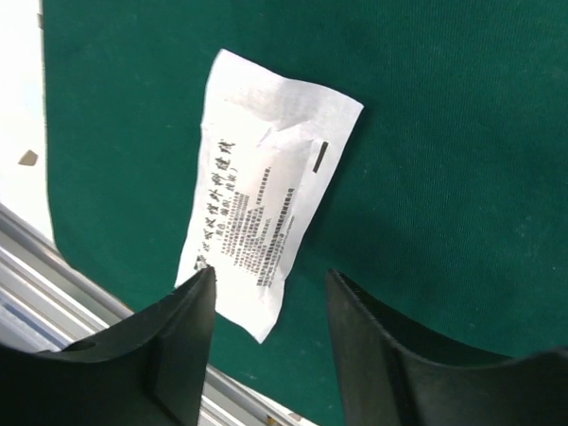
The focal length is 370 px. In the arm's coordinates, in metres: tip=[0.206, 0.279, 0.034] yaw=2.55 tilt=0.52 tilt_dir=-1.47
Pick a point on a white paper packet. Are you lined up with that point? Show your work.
White paper packet: pixel (275, 131)
Where the gripper would land: (286, 251)
Offset right in the picture ≈ -0.005 m
Offset up in the picture ≈ 0.054 m
Picture right, in the arm's axes = (cos(yaw), sin(yaw)) = (cos(2.55), sin(2.55)) = (-0.830, 0.558)
Picture up, in the arm's axes = (-sin(yaw), cos(yaw)) = (-0.558, -0.830)
Move = offset right × picture right + offset up × picture up = -0.005 × (-0.830, 0.558) + 0.054 × (-0.558, -0.830) = (-0.026, -0.048) m
New position = tip + move = (0.206, 0.279) + (-0.026, -0.048) = (0.180, 0.231) m
Distance to move = √((-0.026)² + (-0.048)²) = 0.055 m
Lined up (within 0.02 m)? 0.055 ≥ 0.02, so no
